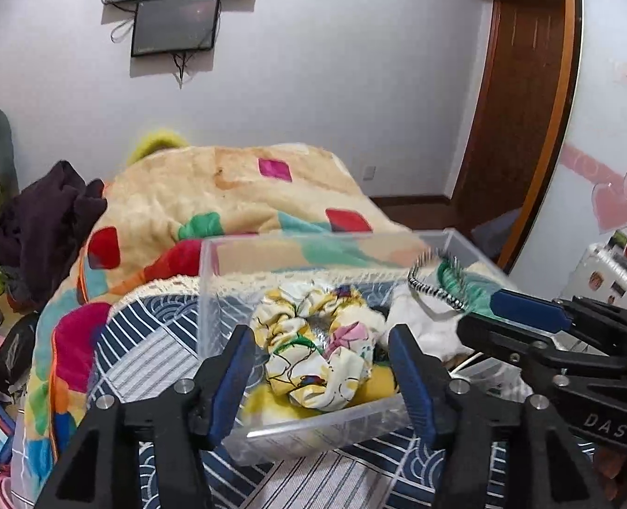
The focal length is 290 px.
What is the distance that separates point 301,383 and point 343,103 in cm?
164.6

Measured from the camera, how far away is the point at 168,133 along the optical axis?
1.183 metres

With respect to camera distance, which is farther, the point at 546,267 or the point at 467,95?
the point at 467,95

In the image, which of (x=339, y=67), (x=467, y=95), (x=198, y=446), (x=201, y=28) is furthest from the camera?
(x=467, y=95)

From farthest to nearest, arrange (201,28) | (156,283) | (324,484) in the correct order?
1. (201,28)
2. (156,283)
3. (324,484)

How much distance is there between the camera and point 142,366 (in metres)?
0.184

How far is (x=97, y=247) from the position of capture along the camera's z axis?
0.449 meters

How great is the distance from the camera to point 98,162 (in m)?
1.082

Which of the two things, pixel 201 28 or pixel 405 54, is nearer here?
pixel 201 28

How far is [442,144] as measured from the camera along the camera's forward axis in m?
1.951

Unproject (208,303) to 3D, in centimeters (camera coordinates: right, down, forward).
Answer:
(-6.4, 2.9, 16.4)

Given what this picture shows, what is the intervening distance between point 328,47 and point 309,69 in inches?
6.65

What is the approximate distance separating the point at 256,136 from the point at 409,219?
1171mm

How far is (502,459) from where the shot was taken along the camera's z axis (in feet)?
0.464

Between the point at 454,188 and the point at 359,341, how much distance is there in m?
2.381

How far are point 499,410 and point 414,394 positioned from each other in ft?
0.092

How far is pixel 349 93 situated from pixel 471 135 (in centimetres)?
109.7

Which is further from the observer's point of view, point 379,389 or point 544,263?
point 544,263

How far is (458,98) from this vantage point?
1.742 meters

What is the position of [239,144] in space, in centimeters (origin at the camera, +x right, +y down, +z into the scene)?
(-38.7, -57.7, 138.9)

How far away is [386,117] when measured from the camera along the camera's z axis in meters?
1.636

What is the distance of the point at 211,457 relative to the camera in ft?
0.457

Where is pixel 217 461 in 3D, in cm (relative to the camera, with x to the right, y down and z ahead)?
(-6.2, 13.0, 13.8)
